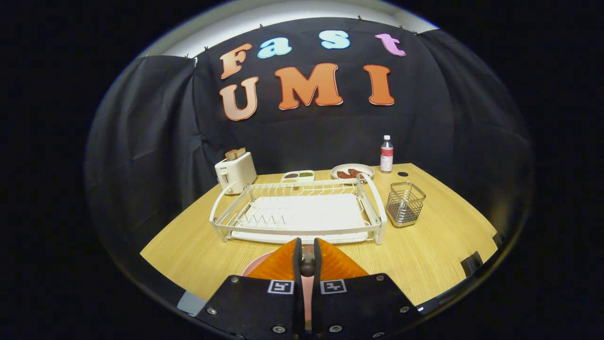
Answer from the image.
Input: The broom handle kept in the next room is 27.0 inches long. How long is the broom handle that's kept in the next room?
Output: 27.0 inches
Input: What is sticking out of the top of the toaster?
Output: Slices of bread
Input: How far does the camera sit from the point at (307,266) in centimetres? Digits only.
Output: 9.7
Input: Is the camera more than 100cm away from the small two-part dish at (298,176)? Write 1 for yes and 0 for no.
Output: 0
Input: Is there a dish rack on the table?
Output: Yes, a white dish rack stands on the table.
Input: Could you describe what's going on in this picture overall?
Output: A wide fisheye view shows a wooden table with kitchen items arranged on it, in front of a black curtain with colourful letters. A gripper with orange fingers reaches in from the bottom edge.
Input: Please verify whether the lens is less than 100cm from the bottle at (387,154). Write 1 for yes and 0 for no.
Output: 1
